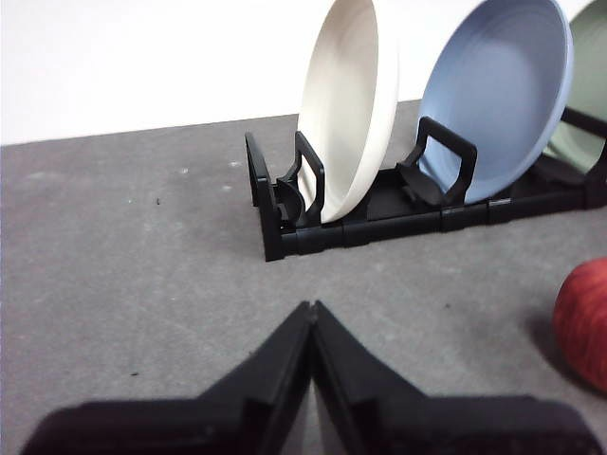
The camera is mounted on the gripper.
The rack located at (403, 204) sits 44 cm from the camera.
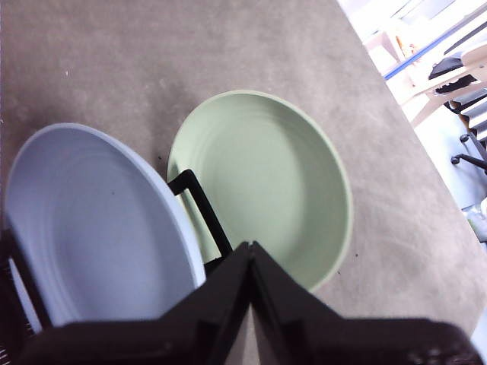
The pale green round plate located at (269, 171) sits 32 cm from the camera.
